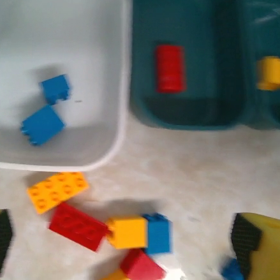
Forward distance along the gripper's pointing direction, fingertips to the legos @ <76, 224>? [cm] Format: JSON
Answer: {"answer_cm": 14.2}
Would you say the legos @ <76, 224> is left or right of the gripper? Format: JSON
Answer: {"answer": "left"}
